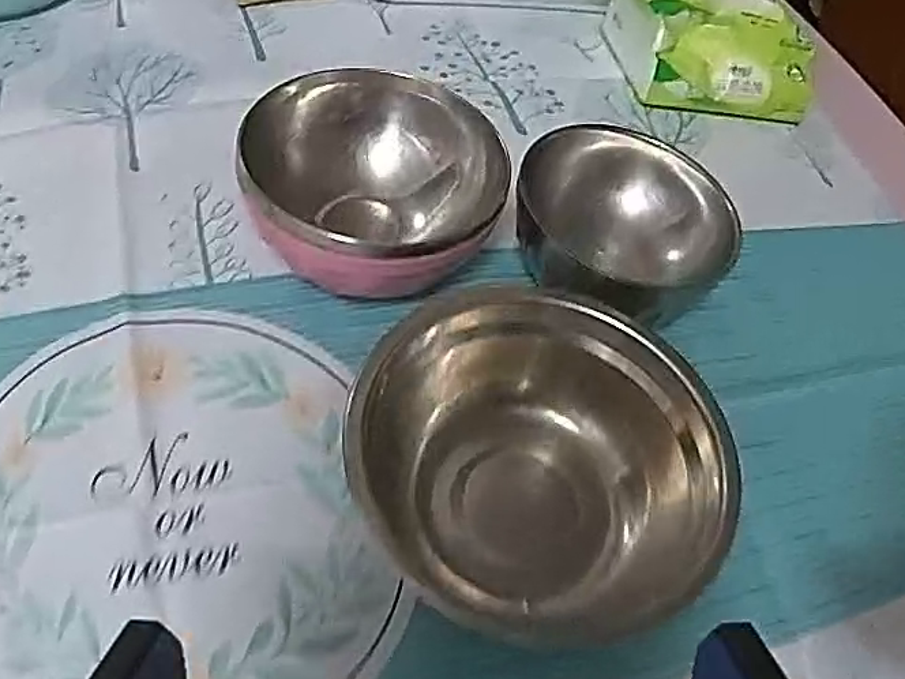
> If an object at the centre and the green tissue pack @ (x=695, y=40) were listed from right to left, would the green tissue pack @ (x=695, y=40) be listed before or after the centre object?
(1) after
(2) before
(2) before
> Within the frame, could more equal-width items be lined up side by side to the right of the green tissue pack @ (x=695, y=40) than to its left?
(1) no
(2) yes
(1) no
